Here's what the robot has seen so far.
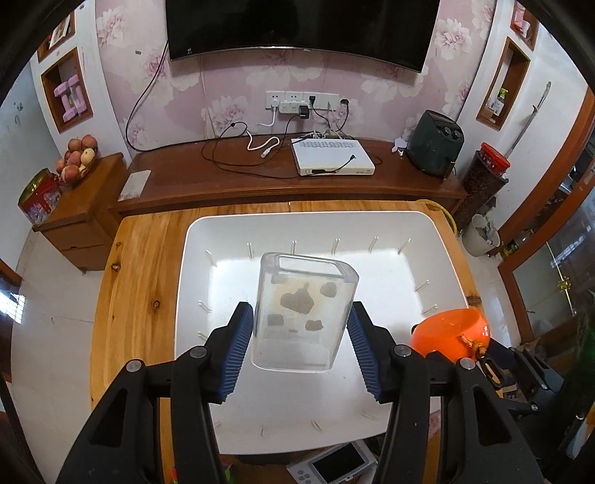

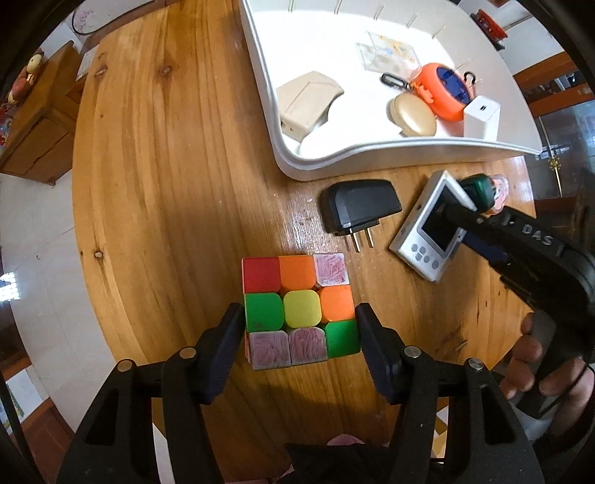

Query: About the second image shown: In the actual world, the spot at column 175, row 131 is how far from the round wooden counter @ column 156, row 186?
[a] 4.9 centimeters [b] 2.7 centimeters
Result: [a]
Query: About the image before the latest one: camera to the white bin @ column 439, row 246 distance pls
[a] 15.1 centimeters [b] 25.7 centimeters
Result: [b]
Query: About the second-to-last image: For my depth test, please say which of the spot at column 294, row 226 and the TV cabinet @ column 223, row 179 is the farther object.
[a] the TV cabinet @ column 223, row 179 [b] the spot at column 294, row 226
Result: [a]
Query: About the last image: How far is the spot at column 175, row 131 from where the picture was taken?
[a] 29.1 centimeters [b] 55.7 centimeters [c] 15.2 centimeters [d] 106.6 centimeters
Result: [c]
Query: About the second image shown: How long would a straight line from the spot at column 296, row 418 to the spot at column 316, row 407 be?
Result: 2.3 centimeters
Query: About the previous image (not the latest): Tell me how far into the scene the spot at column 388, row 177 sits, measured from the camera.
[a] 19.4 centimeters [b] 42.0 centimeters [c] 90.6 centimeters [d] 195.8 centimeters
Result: [c]
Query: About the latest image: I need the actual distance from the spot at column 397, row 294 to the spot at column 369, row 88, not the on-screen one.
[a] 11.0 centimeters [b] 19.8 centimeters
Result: [b]
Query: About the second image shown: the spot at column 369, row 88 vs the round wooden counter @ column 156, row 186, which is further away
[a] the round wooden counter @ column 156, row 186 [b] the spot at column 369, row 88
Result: [b]
